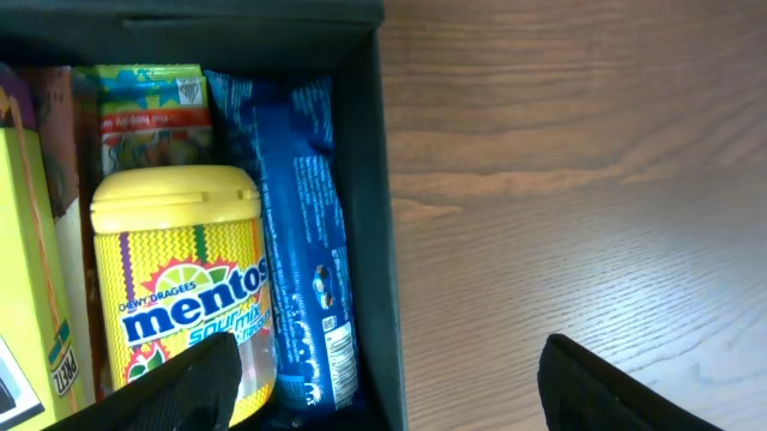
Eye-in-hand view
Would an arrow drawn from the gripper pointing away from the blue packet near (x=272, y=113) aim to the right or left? right
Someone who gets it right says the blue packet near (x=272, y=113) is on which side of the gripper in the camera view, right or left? left
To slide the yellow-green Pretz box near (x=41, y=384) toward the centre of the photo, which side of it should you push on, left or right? left
